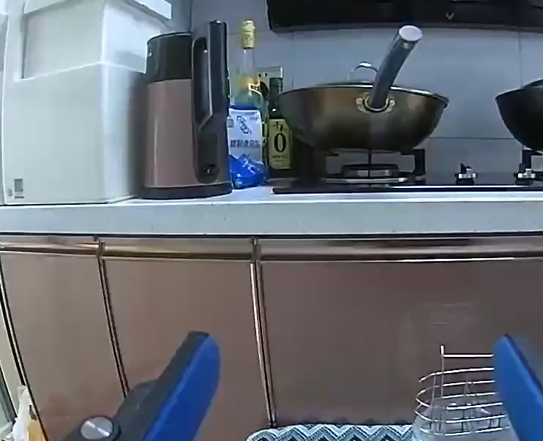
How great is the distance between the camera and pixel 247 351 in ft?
2.108

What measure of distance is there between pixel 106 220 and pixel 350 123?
1.413 ft

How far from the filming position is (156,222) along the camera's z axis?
634 mm

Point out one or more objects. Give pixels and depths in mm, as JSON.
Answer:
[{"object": "kettle", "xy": [185, 115], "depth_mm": 659}, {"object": "worktop", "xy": [408, 210], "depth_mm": 548}]

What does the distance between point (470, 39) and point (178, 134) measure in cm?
80.4

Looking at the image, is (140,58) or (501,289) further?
(140,58)

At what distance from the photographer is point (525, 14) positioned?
904 mm

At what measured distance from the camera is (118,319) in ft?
2.259

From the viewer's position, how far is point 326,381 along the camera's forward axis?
62.3 cm

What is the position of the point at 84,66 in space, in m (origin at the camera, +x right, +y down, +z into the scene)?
(-0.302, -0.234, 0.635)

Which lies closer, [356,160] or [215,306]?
[215,306]

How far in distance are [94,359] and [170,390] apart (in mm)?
713

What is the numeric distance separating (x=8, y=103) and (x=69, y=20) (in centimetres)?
18.2

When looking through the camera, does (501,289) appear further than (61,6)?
No

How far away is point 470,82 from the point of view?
1.027 metres

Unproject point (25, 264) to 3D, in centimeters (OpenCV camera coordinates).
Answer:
(-44.7, 7.7, 72.1)

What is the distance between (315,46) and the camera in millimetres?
1104

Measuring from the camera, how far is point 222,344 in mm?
651
